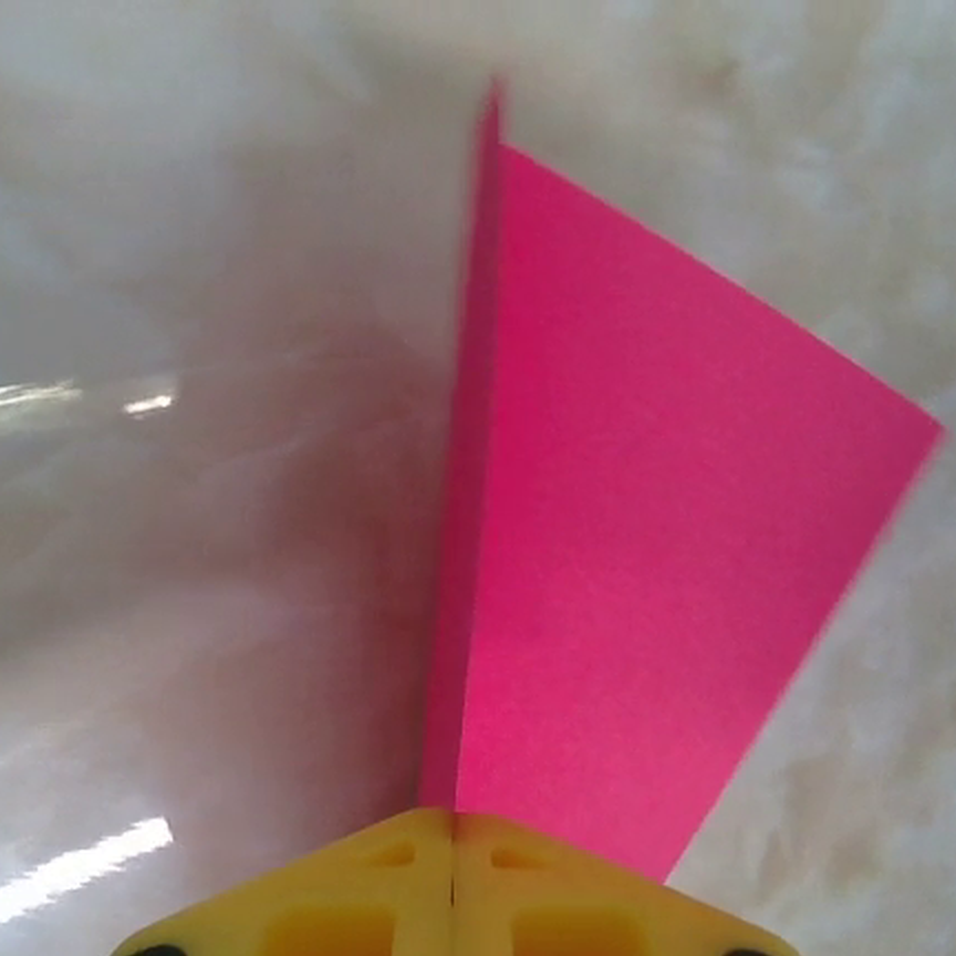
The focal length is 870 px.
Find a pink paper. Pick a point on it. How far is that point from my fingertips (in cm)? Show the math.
Where the fingertips would meet: at (455, 856), depth: about 9.4 cm
Pink paper: at (680, 474), depth: about 18.2 cm
Forward = object depth - fingertip depth = 18.2 - 9.4 = 8.8 cm
Right of the fingertips: about 4.8 cm
Down from the fingertips: about -4.8 cm
Total distance = sqrt(forward^2 + right^2 + down^2) = sqrt(8.8^2 + 4.8^2 + (-4.8)^2) = 11.1 cm
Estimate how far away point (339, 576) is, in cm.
13.9
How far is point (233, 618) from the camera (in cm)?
12.9
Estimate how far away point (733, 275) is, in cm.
18.0
